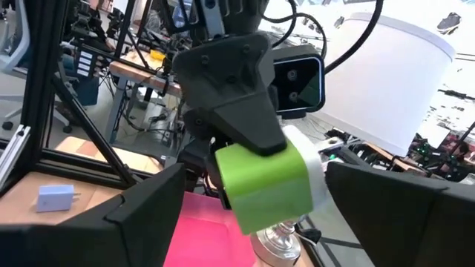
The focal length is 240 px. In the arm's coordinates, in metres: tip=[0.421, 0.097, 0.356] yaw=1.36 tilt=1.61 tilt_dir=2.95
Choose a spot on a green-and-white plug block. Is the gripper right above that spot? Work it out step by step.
Green-and-white plug block: at (274, 184)
Going straight down, the gripper lands at: (259, 172)
Error right in the picture: about 0.002 m
Error up in the picture: about -0.018 m
Picture right, in the arm's axes = (cos(yaw), sin(yaw)) = (cos(1.36), sin(1.36)) = (0.209, 0.978)
Picture up, in the arm's axes = (-sin(yaw), cos(yaw)) = (-0.978, 0.209)
Move = error right * picture right + error up * picture up = 0.002 * (0.209, 0.978) + (-0.018) * (-0.978, 0.209) = (0.018, -0.002) m
Goal = tip + move = (0.421, 0.097) + (0.018, -0.002) = (0.439, 0.095) m
Distance to move = sqrt(0.018^2 + (-0.002)^2) = 0.018 m
Lined up (within 0.02 m)? 0.018 < 0.02, so yes
